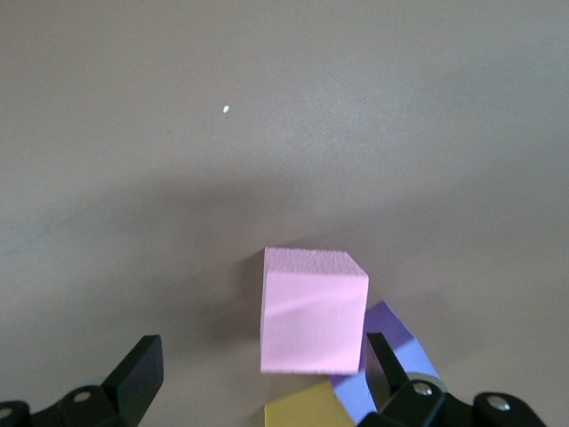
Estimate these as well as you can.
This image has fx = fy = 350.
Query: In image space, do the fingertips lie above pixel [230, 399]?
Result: Yes.
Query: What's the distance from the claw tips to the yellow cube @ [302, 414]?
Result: About 12.0cm.
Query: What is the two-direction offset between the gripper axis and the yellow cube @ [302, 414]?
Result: Right 2.3cm, down 9.3cm.
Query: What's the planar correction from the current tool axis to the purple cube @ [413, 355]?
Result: Right 9.0cm, down 3.3cm.
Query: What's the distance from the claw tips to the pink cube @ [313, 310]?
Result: About 4.7cm.
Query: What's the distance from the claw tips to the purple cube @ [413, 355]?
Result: About 10.6cm.
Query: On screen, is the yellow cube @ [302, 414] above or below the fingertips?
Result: Below.
